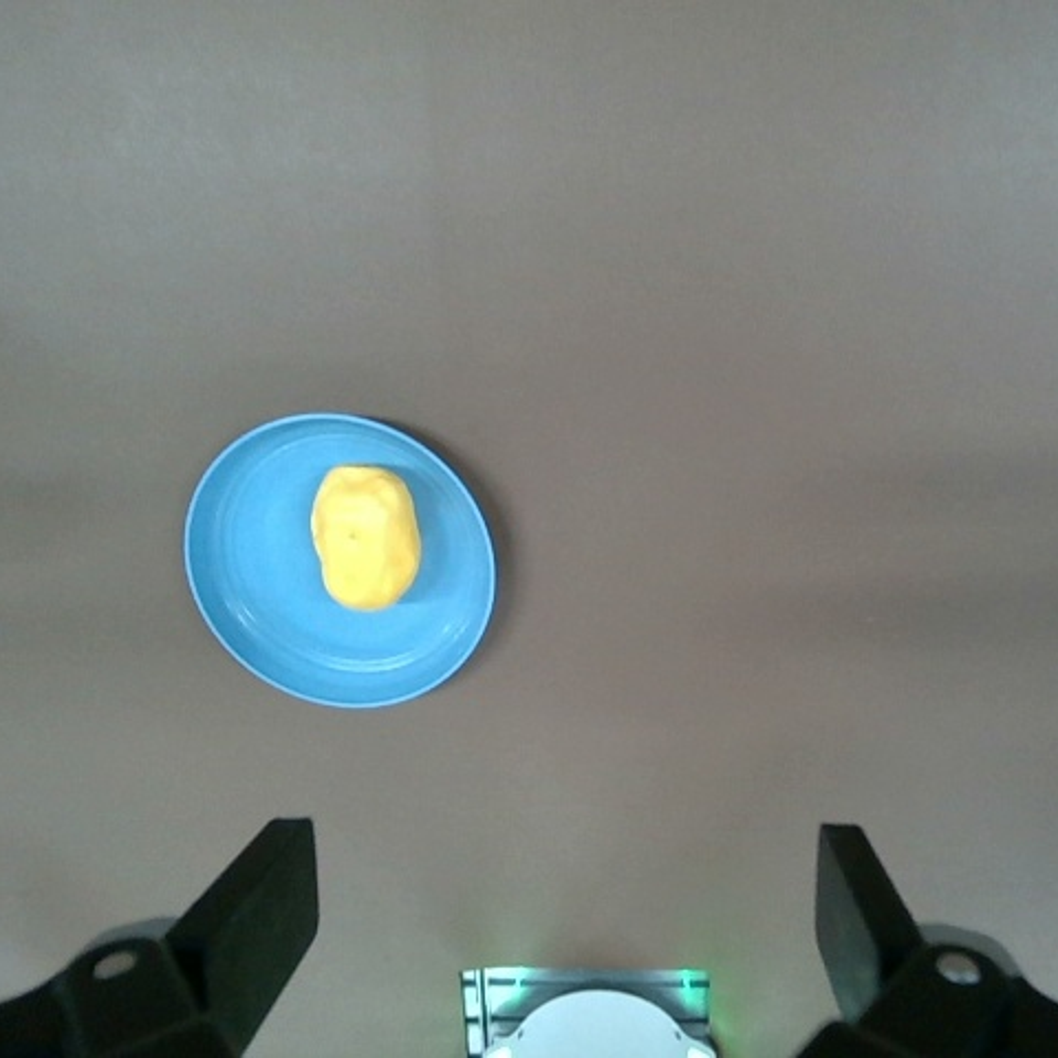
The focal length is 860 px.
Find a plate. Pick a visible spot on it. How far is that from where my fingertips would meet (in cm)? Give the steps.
Where the fingertips would meet: pixel (575, 843), depth ≈ 16.4 cm
Plate: pixel (265, 605), depth ≈ 57.0 cm
Ahead = object depth - fingertip depth = 57.0 - 16.4 = 40.6 cm
Right of the fingertips ≈ -23.4 cm
Down from the fingertips ≈ -1.1 cm
Total distance = sqrt(ahead^2 + right^2 + down^2) = sqrt(40.6^2 + (-23.4)^2 + (-1.1)^2) = 46.9 cm
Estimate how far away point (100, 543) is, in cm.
56.5
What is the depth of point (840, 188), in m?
0.490
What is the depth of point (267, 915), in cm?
12.9
